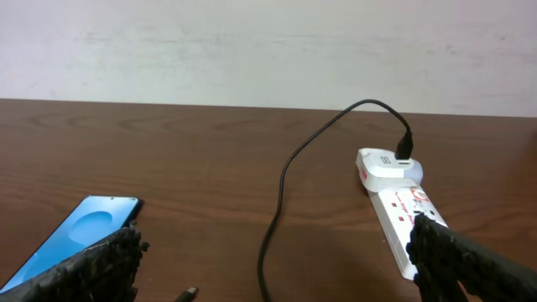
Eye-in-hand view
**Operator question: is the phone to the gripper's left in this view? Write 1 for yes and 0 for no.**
1

